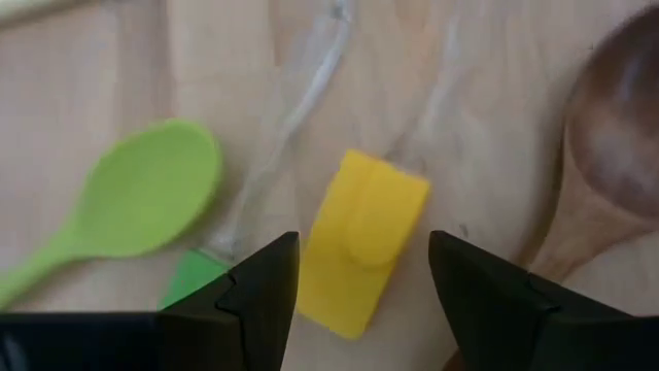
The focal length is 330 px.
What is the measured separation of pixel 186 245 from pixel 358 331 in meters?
0.07

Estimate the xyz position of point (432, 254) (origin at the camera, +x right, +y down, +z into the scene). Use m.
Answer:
(0.032, 0.021, 0.105)

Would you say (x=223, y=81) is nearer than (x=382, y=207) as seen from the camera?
No

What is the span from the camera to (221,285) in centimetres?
6.8

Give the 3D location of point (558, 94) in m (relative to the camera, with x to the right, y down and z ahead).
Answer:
(0.077, -0.032, 0.113)

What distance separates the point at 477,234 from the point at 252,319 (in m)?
0.08

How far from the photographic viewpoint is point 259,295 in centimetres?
6.6

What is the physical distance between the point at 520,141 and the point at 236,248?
0.11 metres

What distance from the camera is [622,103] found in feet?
0.32

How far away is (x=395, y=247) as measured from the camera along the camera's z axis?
112 millimetres

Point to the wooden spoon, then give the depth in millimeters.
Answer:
(608, 176), 97 millimeters

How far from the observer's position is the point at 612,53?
0.333ft

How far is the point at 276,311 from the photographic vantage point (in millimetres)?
78

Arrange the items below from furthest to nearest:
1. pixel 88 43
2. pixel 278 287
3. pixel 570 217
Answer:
pixel 88 43
pixel 570 217
pixel 278 287

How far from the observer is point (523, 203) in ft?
0.36

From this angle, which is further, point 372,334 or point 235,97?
point 235,97

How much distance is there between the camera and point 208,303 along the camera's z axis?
0.06m
